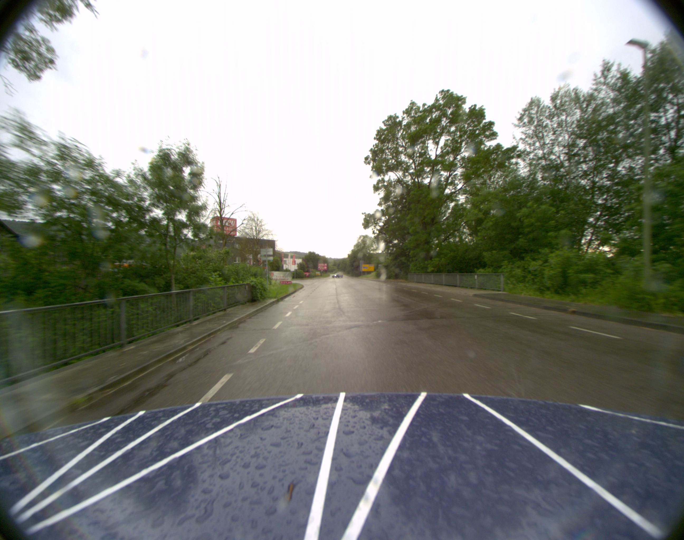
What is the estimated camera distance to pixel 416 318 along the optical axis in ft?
26.6

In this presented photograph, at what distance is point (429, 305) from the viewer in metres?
10.6

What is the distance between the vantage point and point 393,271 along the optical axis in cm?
3890

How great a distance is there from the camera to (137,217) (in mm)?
10855

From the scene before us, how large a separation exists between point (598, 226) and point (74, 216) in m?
29.4

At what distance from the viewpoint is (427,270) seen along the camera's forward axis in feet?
87.4

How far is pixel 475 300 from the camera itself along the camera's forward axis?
11.6m

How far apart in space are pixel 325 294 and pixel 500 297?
11.1 metres

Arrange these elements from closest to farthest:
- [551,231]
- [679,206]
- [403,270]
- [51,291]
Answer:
[51,291] < [679,206] < [551,231] < [403,270]

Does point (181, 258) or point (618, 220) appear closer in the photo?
point (181, 258)

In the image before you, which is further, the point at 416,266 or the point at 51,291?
the point at 416,266

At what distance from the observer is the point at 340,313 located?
9.37 metres

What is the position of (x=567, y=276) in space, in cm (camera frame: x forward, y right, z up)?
(1034, 966, -17)

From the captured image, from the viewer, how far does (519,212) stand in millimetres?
18085

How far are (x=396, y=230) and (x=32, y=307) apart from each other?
89.2ft

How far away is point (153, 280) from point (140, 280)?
4.35 ft

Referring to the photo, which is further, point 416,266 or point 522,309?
point 416,266

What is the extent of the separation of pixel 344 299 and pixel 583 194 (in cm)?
2142

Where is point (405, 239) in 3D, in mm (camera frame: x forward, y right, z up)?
(31184, 8119, 4277)

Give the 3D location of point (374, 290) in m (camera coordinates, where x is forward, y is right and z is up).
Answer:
(19.12, 2.45, -1.44)

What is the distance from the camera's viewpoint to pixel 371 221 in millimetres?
31569

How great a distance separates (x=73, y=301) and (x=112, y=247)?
2.06m

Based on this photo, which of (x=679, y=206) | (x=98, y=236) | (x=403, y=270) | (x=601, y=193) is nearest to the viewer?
(x=98, y=236)
